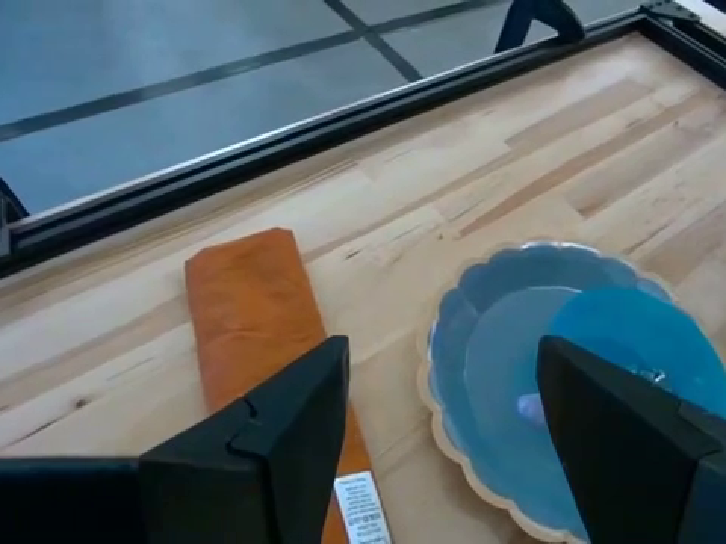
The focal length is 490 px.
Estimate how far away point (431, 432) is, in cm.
31.0
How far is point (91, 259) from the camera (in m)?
0.343
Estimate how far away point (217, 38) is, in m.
2.140
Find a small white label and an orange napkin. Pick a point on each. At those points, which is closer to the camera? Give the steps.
Small white label: at (363, 503), depth ~ 25.8 cm
Orange napkin: at (259, 327), depth ~ 30.7 cm
Compare the depths: 25.8 < 30.7
Answer: small white label
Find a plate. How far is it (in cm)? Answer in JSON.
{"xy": [501, 309], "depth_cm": 36.0}
